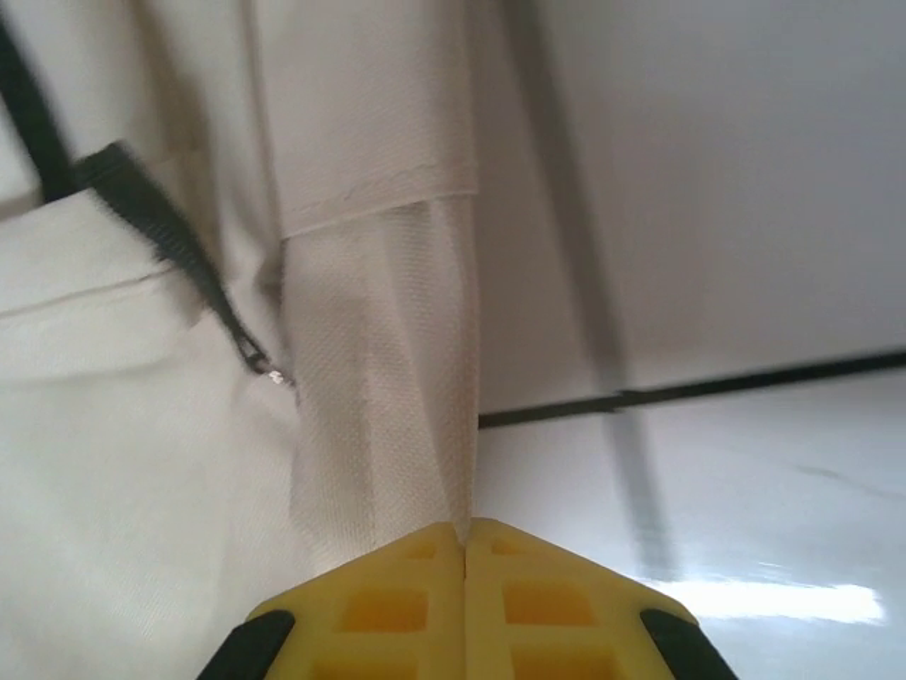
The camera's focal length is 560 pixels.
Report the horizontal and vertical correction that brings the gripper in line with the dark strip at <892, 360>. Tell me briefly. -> 78 millimetres right and 25 millimetres up.
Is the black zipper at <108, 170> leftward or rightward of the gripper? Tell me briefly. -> Left, judging by the image.
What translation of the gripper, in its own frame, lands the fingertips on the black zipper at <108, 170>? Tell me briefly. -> You'd move 72 millimetres left, 54 millimetres up and 48 millimetres forward.
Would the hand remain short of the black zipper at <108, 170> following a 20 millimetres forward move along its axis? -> yes
